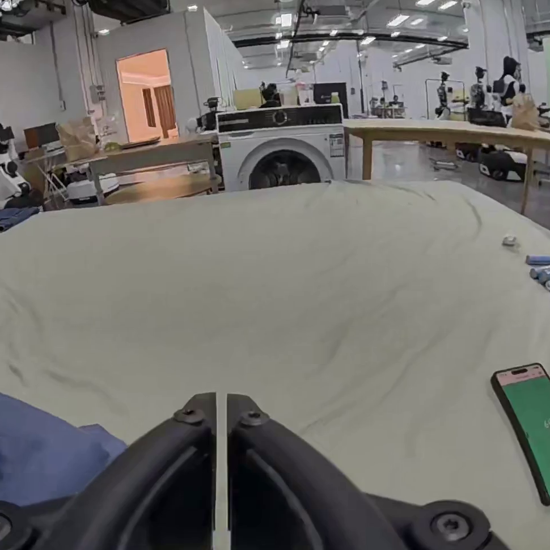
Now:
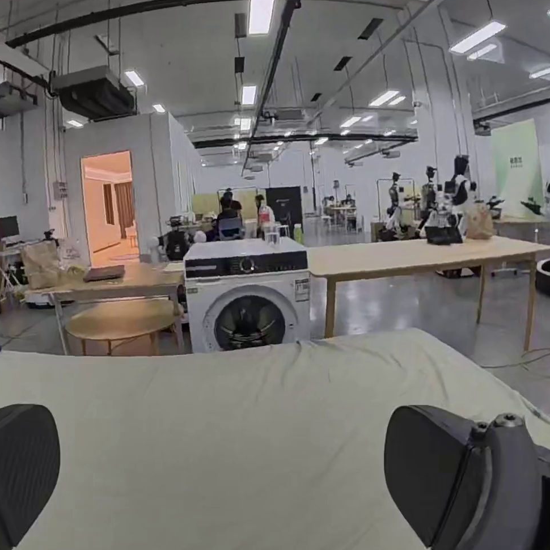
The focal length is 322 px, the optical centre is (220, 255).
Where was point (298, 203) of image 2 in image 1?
[344, 102]
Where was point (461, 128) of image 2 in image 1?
[513, 39]
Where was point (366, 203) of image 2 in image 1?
[414, 104]
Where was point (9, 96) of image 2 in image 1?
[35, 9]
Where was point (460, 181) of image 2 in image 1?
[509, 81]
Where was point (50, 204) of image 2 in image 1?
[88, 108]
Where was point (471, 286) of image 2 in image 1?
[516, 190]
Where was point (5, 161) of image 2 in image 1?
[39, 73]
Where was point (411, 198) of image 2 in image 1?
[460, 100]
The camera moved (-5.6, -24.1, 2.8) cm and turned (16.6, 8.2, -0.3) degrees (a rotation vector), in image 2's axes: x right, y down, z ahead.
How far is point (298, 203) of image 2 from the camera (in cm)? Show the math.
Match in image 1: (344, 102)
Lens distortion: too large to triangulate
Depth by eye ≈ 775.0 cm
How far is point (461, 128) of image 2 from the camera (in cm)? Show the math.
Match in image 1: (513, 39)
Lens distortion: too large to triangulate
Depth by eye ≈ 489.8 cm
